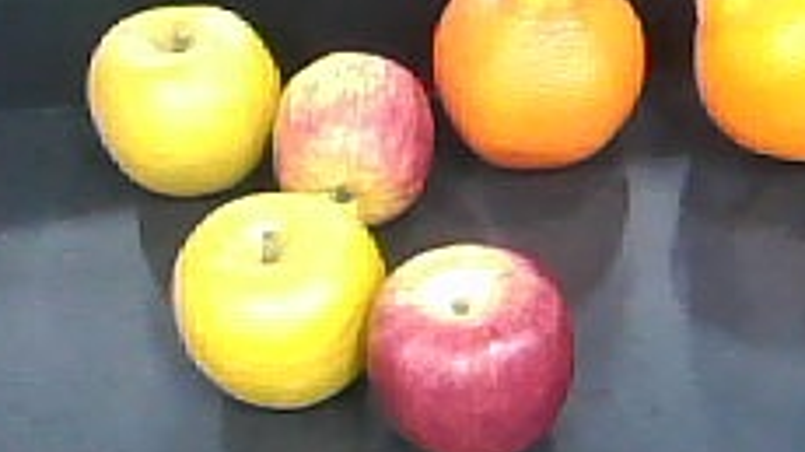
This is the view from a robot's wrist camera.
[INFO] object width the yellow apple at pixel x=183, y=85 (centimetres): 7.7
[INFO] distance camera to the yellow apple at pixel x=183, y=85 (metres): 0.707
